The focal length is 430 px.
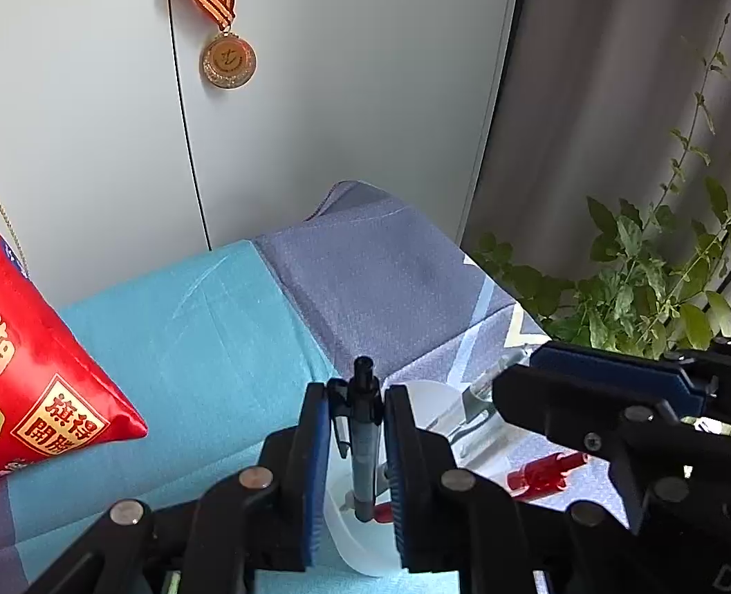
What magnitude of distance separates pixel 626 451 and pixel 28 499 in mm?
310

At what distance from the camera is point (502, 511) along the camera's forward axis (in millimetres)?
69

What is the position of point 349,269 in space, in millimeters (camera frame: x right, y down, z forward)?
(-13, -23, 346)

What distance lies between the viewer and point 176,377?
265 millimetres

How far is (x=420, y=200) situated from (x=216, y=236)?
38.5cm

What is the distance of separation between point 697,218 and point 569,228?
0.899 ft

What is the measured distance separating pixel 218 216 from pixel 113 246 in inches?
6.07

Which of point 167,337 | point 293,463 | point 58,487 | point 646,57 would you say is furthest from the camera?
point 646,57

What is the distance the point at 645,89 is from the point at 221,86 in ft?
1.974

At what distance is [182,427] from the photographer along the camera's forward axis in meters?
0.241

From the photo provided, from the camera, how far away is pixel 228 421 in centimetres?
24.8

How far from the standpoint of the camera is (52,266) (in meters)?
0.445

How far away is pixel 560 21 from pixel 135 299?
0.745 meters

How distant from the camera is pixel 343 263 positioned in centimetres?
35.1

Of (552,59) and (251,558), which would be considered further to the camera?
(552,59)

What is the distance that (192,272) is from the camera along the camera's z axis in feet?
1.088

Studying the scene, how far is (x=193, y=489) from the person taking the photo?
0.702 feet

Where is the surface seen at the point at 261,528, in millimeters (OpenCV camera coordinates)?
(-19, 44, 69)

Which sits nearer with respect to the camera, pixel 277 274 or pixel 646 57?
pixel 277 274

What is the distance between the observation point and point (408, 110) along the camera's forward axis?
0.614 metres

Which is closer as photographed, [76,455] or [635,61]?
[76,455]

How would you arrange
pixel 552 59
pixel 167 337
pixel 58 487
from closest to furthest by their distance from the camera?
pixel 58 487 → pixel 167 337 → pixel 552 59

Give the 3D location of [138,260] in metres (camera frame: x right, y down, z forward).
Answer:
(-0.313, -0.050, 0.525)
